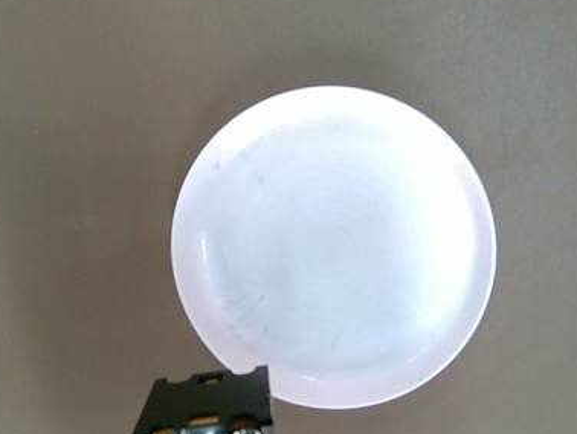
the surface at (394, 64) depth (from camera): 13.2 in.
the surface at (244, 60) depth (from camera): 13.8 in.
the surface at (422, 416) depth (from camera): 13.8 in.
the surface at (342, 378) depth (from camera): 13.8 in.
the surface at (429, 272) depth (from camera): 13.3 in.
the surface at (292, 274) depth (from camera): 14.0 in.
